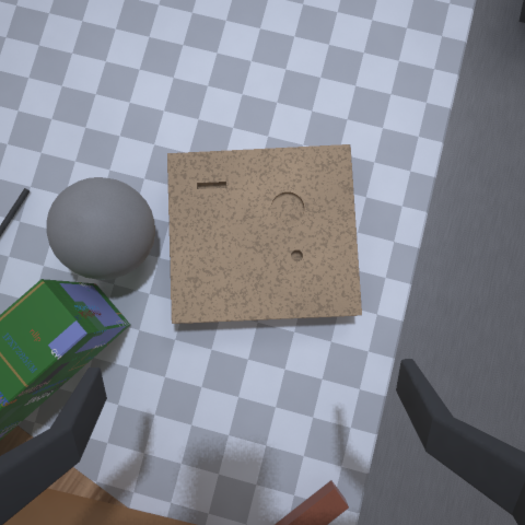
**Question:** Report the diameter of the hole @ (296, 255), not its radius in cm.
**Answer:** 0.8

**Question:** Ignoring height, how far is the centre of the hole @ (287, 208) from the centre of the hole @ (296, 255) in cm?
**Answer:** 3.1

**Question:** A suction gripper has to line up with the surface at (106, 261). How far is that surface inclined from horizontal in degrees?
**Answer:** 52

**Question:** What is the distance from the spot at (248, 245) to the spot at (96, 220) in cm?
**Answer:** 9.0

